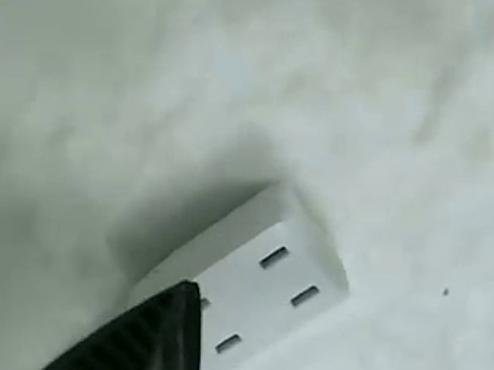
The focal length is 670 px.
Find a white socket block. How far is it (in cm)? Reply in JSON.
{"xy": [258, 283], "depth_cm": 15.6}
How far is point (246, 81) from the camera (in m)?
0.155
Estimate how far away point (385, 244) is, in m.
0.171
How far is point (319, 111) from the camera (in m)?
0.158
